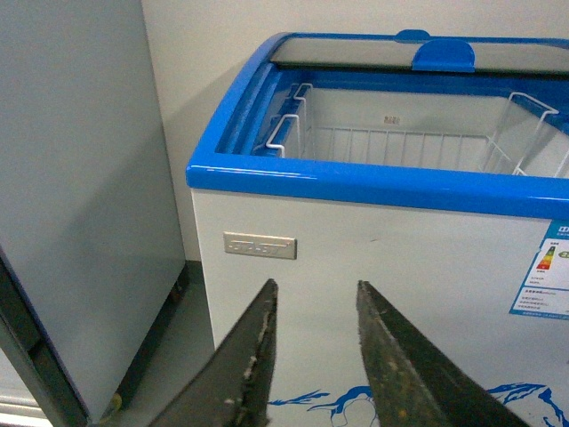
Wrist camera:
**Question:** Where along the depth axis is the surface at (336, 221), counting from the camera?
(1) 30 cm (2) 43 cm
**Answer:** 1

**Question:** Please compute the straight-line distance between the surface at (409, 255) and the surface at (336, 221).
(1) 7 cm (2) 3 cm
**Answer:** 1

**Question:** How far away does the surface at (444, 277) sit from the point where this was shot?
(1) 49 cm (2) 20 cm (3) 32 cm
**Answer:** 3

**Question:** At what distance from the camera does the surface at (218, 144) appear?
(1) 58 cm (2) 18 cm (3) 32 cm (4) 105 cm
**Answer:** 3

